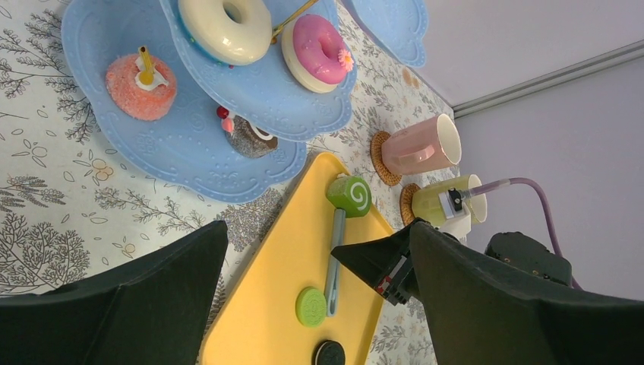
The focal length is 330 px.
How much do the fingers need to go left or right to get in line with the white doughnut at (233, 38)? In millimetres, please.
My estimate is 57 mm to the left.
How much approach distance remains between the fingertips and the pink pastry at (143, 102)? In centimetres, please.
14.4 cm ahead.
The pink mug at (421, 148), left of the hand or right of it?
I'm going with right.
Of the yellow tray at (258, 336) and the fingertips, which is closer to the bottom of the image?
The yellow tray at (258, 336) is closer to the bottom edge than the fingertips.
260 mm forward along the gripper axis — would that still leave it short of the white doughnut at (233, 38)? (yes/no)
no
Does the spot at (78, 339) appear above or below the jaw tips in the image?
The spot at (78, 339) appears below the jaw tips in the image.
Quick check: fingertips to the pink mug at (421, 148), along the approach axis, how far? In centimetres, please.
It's 27.2 cm.
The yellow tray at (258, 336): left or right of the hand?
Left!
